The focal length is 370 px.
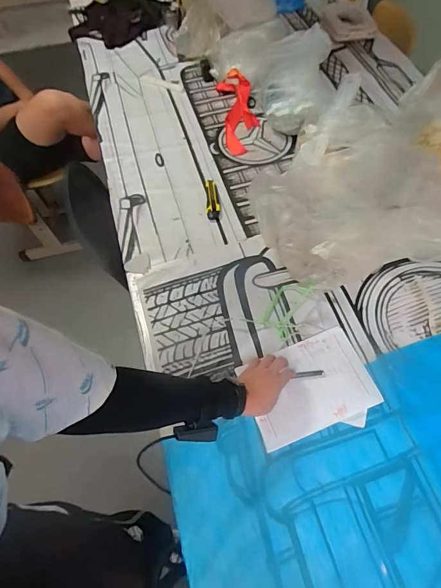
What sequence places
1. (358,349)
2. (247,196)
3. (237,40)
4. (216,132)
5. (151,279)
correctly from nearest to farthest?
(358,349) → (151,279) → (247,196) → (216,132) → (237,40)

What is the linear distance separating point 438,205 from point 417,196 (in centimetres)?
6.5

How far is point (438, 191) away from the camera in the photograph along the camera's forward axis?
0.885 metres

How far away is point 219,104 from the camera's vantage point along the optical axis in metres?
1.356

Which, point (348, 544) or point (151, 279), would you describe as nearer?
point (348, 544)

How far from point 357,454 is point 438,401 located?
209 mm

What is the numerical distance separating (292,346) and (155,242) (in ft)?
1.633

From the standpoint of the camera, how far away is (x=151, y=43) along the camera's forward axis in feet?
5.342

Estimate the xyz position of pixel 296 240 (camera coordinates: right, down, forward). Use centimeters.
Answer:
(18.9, -12.4, 85.9)

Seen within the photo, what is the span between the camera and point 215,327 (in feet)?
2.860

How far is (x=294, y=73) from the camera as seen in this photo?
1180 millimetres

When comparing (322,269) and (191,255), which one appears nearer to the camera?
(322,269)

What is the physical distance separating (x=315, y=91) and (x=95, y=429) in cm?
107.4

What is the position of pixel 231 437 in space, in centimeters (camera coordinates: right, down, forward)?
(2.8, 29.2, 72.0)

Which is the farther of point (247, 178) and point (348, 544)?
point (247, 178)

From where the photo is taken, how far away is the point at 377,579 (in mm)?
547

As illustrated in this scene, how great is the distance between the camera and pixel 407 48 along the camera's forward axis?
1810mm

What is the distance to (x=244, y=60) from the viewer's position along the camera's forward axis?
1.364 m

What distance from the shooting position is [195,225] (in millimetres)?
1054

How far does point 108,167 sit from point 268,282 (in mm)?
679

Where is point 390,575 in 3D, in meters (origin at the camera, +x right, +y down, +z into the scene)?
(0.290, 0.479, 0.547)

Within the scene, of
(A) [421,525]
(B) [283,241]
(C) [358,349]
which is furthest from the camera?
(B) [283,241]

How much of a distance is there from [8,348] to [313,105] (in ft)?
3.550
